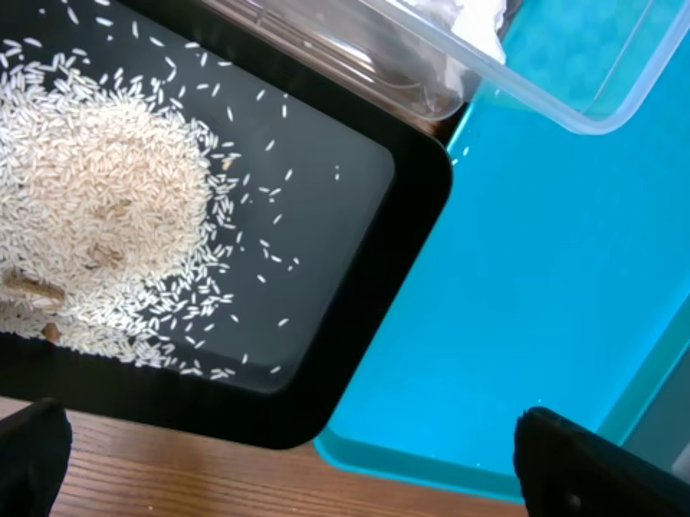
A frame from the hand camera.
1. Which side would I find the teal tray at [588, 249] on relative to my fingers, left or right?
Right
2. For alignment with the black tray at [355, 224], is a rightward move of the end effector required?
Yes
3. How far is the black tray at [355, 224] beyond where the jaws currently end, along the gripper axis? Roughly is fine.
18 cm
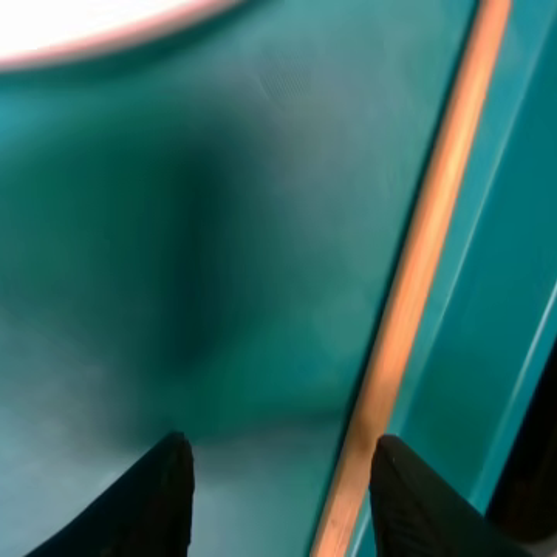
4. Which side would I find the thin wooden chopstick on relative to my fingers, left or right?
Right
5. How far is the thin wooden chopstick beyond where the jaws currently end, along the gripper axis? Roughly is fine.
3 cm
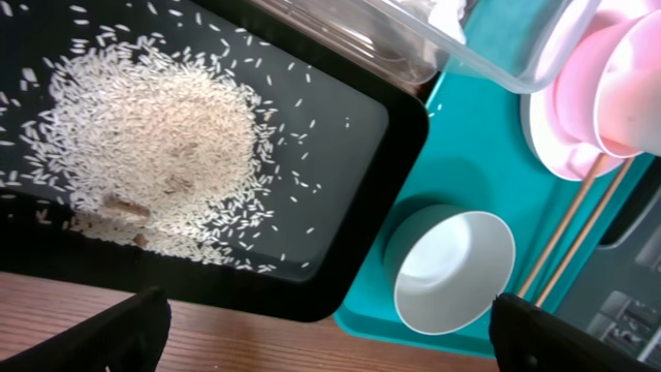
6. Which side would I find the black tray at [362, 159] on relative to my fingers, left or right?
Right
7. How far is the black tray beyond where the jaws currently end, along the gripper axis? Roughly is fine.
19 cm
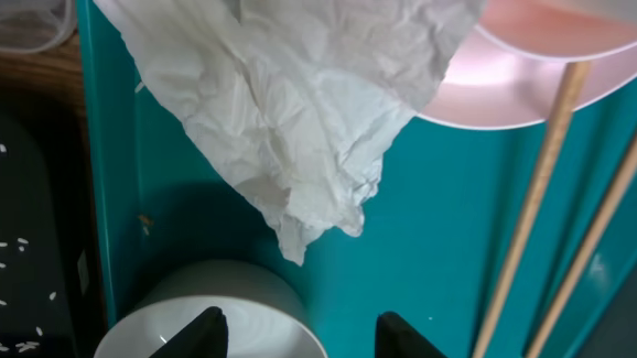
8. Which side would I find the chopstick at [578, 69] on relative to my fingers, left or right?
Right
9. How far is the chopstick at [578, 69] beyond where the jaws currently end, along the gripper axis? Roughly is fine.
8 cm
